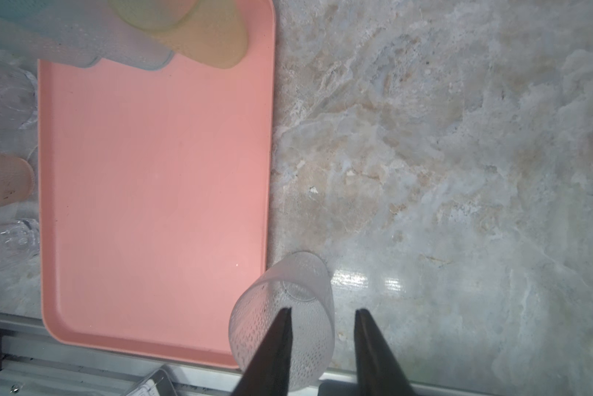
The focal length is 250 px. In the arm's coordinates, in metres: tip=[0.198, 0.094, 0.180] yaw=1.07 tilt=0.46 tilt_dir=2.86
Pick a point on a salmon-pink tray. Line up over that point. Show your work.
Salmon-pink tray: pixel (155, 144)
Spot straight below the gripper: (338, 228)
Gap right in the picture ≈ -0.203 m
Gap up in the picture ≈ 0.086 m
Picture right, in the arm's axes = (cos(yaw), sin(yaw)) = (cos(1.07), sin(1.07)) = (0.480, 0.877)
Picture up, in the arm's axes = (-sin(yaw), cos(yaw)) = (-0.877, 0.480)
Move = gap right * picture right + gap up * picture up = -0.203 * (0.480, 0.877) + 0.086 * (-0.877, 0.480) = (-0.173, -0.137) m
Goal = tip + move = (0.198, 0.094) + (-0.173, -0.137) = (0.025, -0.043) m
Distance to move = sqrt((-0.173)^2 + (-0.137)^2) = 0.221 m
Lined up already (within 0.02 m)? 0.221 >= 0.02, so no
